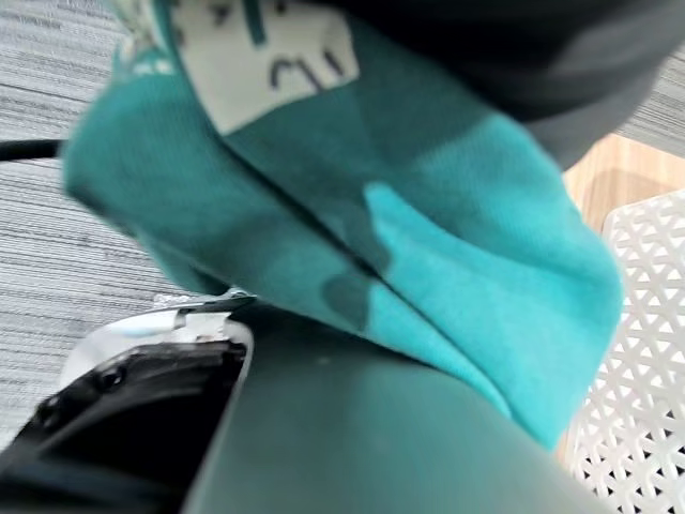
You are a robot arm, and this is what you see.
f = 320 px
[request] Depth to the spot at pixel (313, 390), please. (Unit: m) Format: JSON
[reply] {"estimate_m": 0.063}
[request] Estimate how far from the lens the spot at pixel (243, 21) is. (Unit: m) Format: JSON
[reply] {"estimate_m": 0.053}
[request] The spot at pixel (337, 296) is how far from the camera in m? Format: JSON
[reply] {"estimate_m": 0.067}
